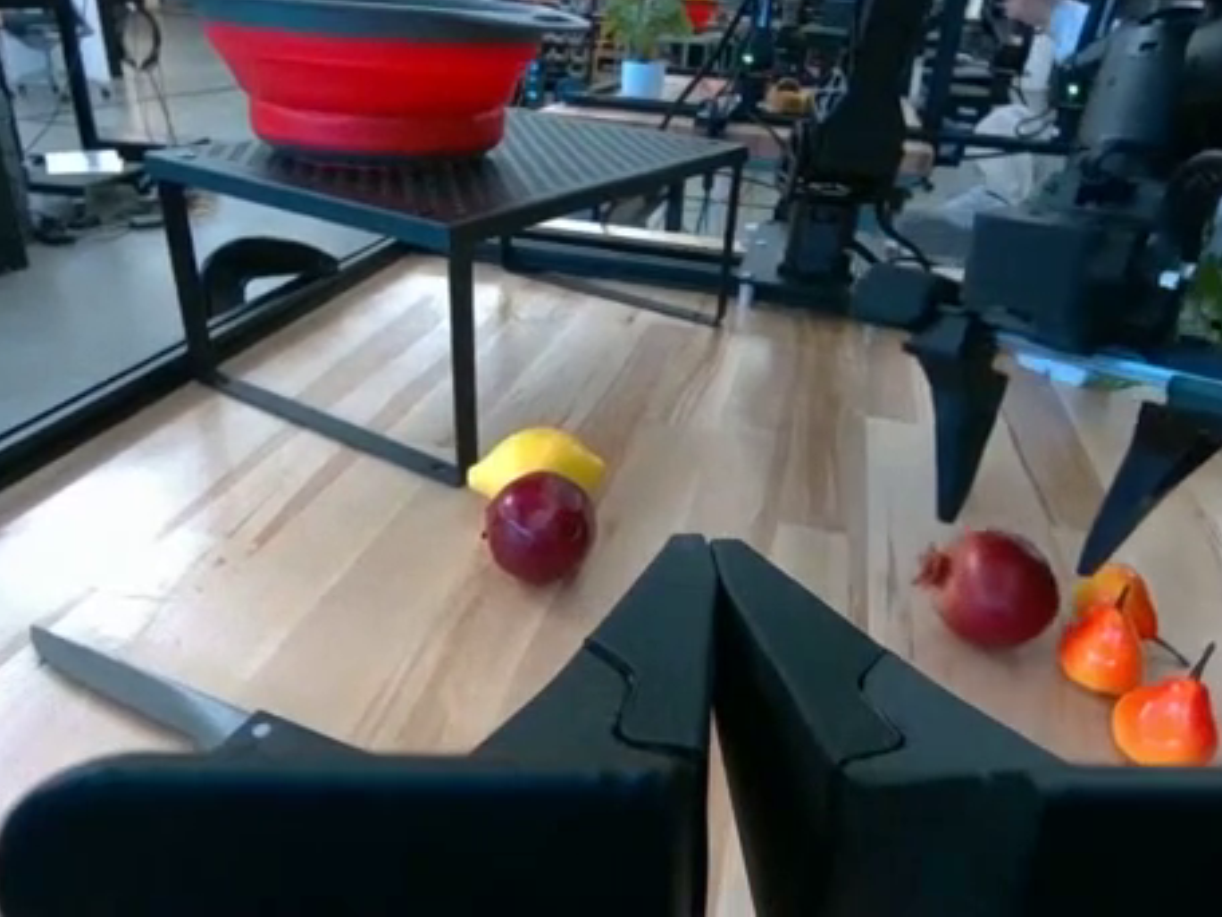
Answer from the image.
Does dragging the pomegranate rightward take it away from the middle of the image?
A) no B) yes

B)

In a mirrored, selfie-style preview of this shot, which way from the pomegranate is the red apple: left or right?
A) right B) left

A)

